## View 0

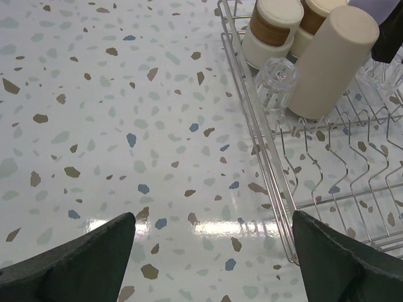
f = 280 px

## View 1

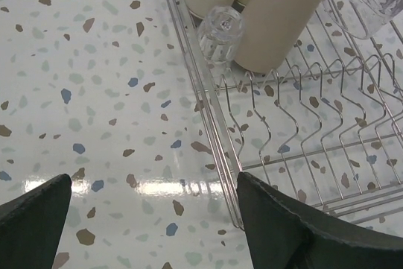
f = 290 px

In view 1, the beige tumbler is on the right.
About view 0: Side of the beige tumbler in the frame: right.
